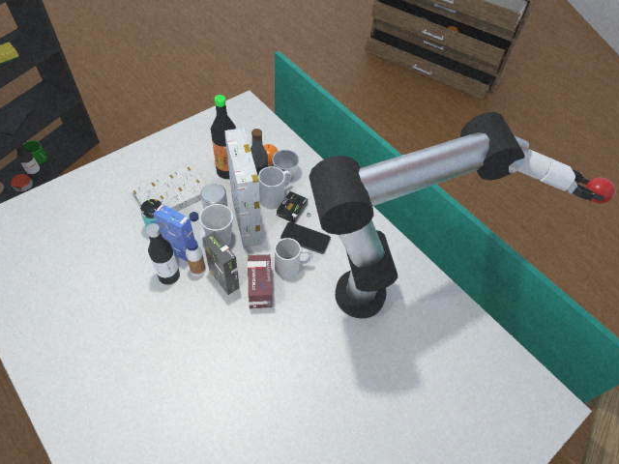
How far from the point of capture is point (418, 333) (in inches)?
52.43

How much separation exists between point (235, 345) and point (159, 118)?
5.714 ft

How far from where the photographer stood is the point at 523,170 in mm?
1137

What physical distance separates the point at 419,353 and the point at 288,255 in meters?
0.453

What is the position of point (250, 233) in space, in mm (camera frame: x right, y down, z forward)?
(-167, 4, 1399)

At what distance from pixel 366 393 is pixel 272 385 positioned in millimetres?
236

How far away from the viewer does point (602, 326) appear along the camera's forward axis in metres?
1.260

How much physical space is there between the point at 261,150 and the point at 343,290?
47.6 centimetres

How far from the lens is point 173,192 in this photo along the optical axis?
1.512 metres

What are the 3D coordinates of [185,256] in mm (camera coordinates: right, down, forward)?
(-352, 70, 1391)

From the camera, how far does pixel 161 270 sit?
51.25 inches

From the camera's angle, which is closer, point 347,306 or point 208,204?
point 347,306

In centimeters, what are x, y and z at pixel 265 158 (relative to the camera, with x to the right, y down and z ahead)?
(-13.2, -22.2, 146.9)

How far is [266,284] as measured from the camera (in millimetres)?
1301

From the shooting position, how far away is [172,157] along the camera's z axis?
5.368 feet

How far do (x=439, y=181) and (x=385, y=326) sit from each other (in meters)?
0.469

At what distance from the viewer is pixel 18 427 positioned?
5.669 feet

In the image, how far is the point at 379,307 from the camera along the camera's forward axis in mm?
1332

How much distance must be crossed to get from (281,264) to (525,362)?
704mm
